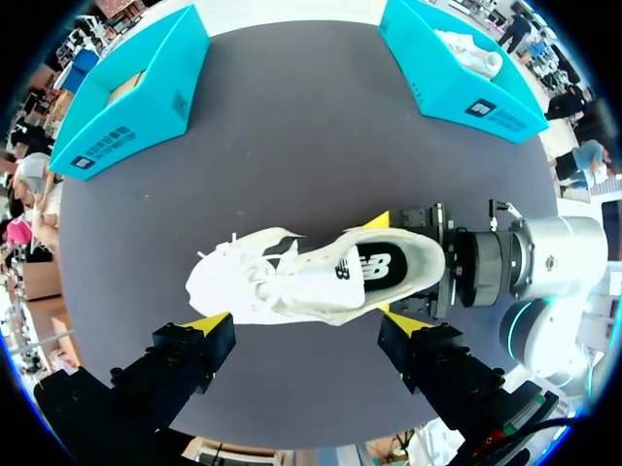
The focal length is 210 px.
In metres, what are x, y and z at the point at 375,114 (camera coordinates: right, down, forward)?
(0.107, -0.200, 0.276)

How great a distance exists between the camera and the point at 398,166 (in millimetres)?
274

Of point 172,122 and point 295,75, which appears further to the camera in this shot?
point 295,75

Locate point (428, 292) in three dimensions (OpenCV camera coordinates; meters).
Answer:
(0.139, 0.064, 0.206)

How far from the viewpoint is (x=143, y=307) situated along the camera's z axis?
261mm

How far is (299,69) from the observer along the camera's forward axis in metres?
0.28

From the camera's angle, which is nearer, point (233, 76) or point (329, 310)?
point (329, 310)

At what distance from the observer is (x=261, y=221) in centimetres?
26.8

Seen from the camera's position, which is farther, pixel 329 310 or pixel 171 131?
pixel 171 131

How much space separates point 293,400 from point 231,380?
0.355 ft

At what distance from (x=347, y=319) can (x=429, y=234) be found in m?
0.13

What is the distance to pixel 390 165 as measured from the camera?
274 millimetres

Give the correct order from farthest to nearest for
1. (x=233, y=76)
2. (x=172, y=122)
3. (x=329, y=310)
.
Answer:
(x=233, y=76)
(x=172, y=122)
(x=329, y=310)

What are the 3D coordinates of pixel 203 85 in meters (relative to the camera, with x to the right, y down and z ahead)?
(-0.200, -0.288, 0.271)

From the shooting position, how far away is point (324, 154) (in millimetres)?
272

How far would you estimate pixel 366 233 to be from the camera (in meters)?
0.19

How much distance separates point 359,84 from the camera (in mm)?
277

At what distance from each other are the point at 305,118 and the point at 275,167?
92 millimetres

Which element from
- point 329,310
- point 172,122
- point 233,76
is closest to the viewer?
point 329,310

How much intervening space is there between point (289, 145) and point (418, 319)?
326 millimetres

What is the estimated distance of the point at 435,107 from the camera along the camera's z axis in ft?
0.80

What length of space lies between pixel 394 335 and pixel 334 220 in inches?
7.72

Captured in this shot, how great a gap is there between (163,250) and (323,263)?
258 mm
